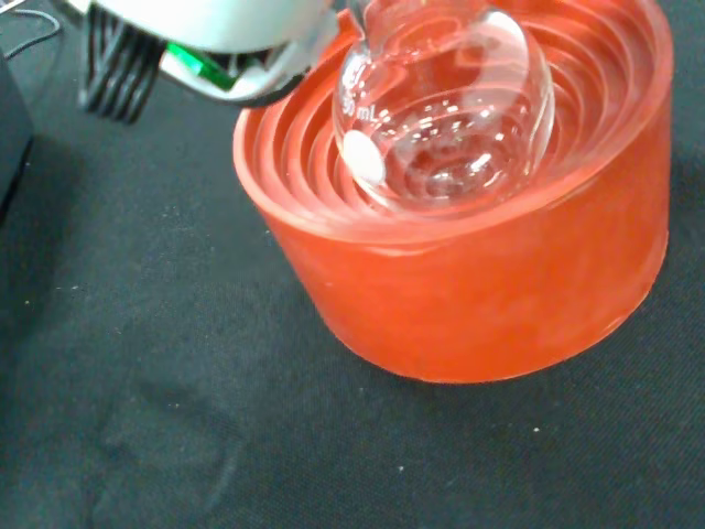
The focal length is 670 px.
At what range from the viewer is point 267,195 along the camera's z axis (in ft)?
0.473

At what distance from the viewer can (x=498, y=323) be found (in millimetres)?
135

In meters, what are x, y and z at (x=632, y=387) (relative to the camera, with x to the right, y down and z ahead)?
(0.057, 0.025, 0.140)

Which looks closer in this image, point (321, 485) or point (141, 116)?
point (321, 485)

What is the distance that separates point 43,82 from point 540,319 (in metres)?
0.299

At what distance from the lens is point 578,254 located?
0.416 ft

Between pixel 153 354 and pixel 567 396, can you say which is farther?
pixel 153 354

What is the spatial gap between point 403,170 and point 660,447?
0.076m

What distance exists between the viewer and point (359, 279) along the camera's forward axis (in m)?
0.133

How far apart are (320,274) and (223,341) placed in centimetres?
5.5

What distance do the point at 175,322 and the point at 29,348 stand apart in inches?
1.99

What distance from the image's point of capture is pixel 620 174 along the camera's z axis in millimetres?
120

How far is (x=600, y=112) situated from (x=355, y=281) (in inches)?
2.43

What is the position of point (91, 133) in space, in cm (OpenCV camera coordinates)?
(-11.2, -5.6, 28.8)

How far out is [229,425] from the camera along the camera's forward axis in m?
0.166

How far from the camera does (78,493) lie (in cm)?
16.7

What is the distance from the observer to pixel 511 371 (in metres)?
0.148

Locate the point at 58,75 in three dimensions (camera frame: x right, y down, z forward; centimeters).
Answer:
(-14.8, -9.5, 33.9)

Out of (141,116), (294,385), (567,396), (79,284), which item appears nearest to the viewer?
(567,396)

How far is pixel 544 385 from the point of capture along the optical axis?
0.147 metres

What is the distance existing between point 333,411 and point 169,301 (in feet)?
0.233

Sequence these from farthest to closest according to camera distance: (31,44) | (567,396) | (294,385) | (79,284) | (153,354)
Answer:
(31,44), (79,284), (153,354), (294,385), (567,396)

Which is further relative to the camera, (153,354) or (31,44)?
(31,44)
